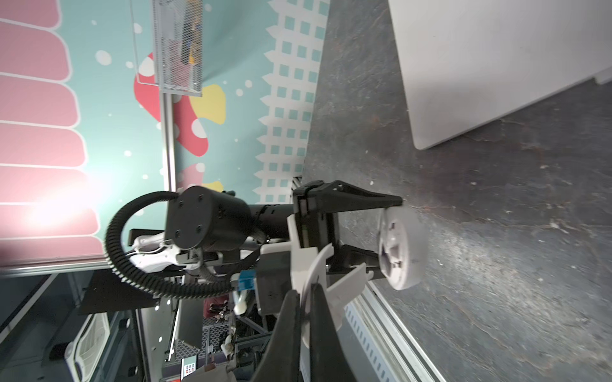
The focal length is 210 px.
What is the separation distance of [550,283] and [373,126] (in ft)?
0.971

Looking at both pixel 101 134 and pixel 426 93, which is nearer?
pixel 426 93

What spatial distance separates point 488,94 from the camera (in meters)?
0.224

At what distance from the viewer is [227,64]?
24.24 inches

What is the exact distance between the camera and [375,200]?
0.203m

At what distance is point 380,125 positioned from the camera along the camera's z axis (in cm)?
38.8

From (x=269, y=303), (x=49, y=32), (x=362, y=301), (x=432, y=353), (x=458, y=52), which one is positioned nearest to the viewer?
(x=269, y=303)

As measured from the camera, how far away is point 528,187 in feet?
0.659

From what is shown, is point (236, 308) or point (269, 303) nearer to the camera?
point (269, 303)

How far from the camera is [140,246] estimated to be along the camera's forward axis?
38.4 cm

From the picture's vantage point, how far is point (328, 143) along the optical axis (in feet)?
1.875

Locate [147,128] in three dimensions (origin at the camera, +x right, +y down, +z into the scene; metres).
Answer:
(-0.432, -0.148, 0.603)

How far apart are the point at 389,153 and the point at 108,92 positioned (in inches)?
27.28

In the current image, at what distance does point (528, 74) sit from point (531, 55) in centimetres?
1.5

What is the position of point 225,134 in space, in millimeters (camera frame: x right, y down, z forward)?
(-239, -151, 679)

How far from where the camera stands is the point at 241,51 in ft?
2.025

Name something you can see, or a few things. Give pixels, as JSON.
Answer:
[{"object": "thin curved white cover", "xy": [319, 261]}, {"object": "receiver", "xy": [601, 79]}]

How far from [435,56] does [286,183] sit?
60.2 cm
